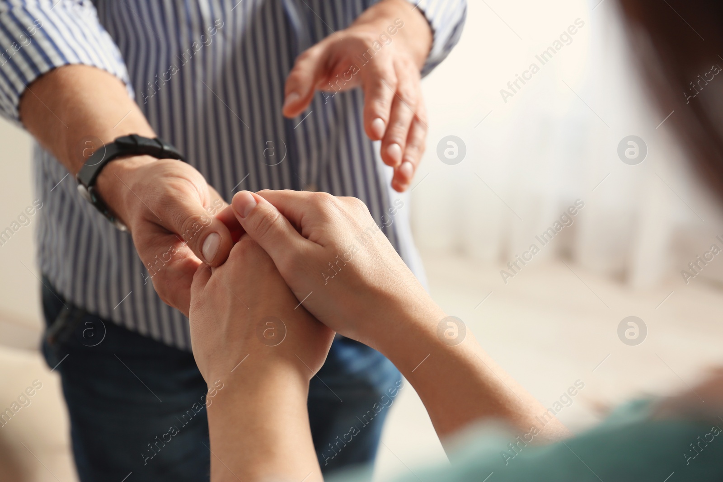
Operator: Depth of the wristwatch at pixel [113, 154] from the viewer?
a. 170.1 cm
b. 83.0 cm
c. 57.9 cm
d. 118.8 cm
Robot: c. 57.9 cm
